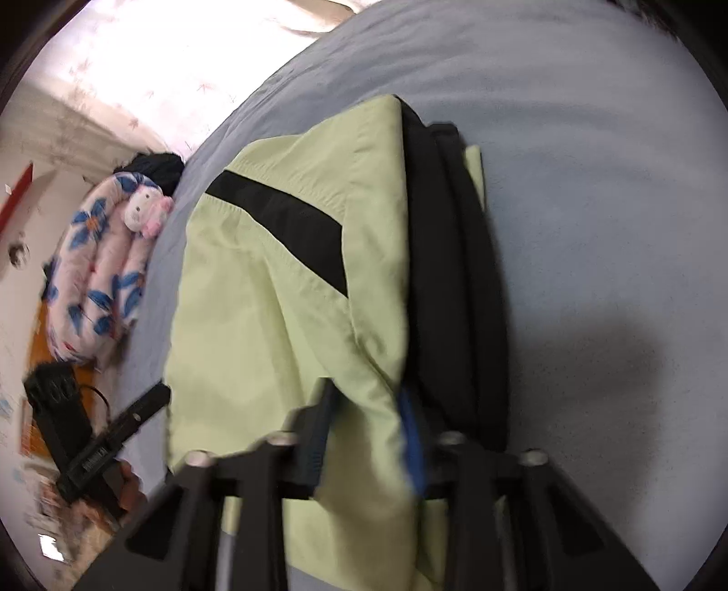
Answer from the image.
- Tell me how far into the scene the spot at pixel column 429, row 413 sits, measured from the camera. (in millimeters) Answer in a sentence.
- The spot at pixel column 429, row 413 lies at roughly 88 mm from the camera.
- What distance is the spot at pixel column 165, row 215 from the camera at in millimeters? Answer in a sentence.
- The spot at pixel column 165, row 215 lies at roughly 714 mm from the camera.
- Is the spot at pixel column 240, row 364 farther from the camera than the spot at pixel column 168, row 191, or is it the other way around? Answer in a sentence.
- Of the spot at pixel column 240, row 364 and the spot at pixel column 168, row 191, the more remote from the camera is the spot at pixel column 168, row 191.
